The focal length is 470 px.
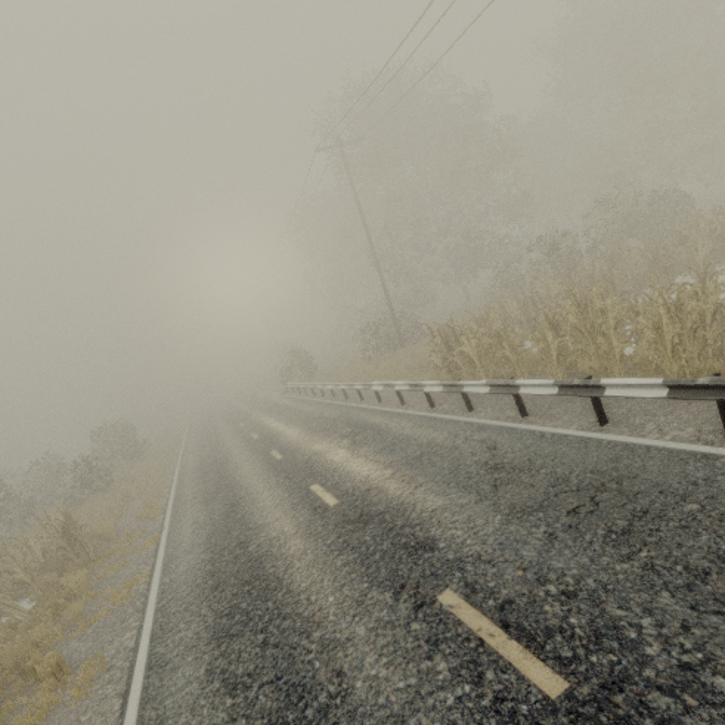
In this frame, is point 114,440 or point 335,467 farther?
point 114,440

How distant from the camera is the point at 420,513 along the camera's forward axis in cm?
693

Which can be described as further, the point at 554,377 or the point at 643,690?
the point at 554,377

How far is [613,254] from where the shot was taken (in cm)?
1708

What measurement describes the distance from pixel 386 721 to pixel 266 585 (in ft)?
11.9

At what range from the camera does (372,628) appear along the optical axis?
487cm

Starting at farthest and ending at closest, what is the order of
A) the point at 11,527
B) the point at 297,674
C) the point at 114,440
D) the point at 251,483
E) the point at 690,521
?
1. the point at 114,440
2. the point at 11,527
3. the point at 251,483
4. the point at 297,674
5. the point at 690,521

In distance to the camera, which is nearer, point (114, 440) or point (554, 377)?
point (554, 377)

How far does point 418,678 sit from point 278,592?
3101 mm

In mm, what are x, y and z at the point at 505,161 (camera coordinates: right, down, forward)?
(9235, -12744, 31049)

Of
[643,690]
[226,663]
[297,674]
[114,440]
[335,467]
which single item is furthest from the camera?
[114,440]

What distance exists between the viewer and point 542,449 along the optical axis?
737 cm

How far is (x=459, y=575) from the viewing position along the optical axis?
5081 mm

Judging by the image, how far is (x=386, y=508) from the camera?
7.59 meters

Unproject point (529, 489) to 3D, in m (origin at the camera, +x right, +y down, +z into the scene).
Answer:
(2.28, 1.75, 6.28)

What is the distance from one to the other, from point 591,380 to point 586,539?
10.3ft

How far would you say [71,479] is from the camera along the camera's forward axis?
24632 mm

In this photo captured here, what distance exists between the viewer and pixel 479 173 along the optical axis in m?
31.9

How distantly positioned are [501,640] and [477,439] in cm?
524

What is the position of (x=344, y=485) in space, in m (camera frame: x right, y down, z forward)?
(-0.35, 2.54, 9.54)

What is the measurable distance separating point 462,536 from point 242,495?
7.87 meters

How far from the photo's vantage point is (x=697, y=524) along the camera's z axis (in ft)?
14.2

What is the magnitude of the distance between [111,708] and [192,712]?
76.5 inches
